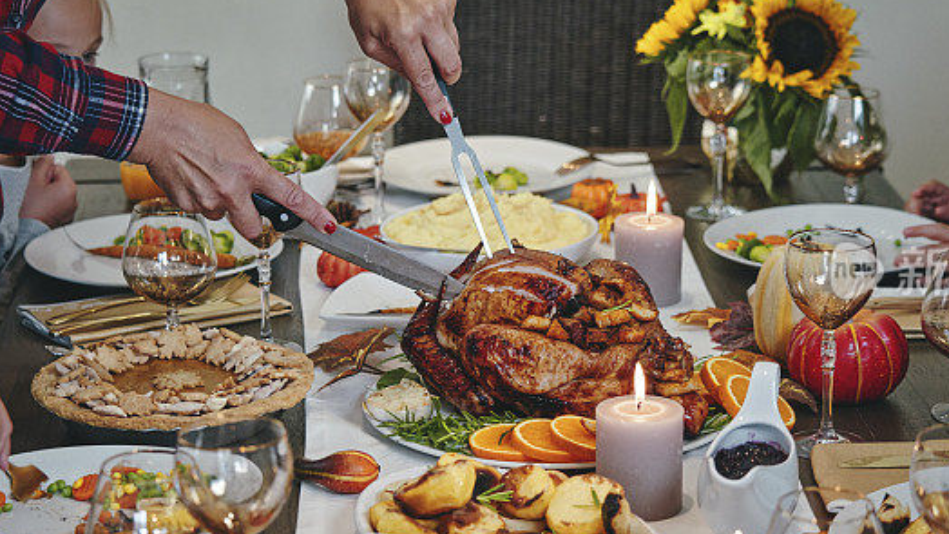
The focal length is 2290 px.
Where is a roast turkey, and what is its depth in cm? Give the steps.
Position in the image: (547, 339)
Edges: (406, 328), (692, 357)
Apparent size = sqrt((692 - 406)^2 + (357 - 328)^2) = 287 px
Physical size: about 26.3 cm
Distance = focal length * physical size / apparent size = 2290 * 26.3 / 287 = 209.9 cm
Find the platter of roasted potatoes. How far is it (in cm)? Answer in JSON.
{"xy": [524, 527], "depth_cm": 183.2}
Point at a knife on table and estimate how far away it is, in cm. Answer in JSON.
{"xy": [904, 460], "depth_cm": 197.8}
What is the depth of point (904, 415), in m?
2.133
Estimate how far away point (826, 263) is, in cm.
203.2
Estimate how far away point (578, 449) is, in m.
1.975
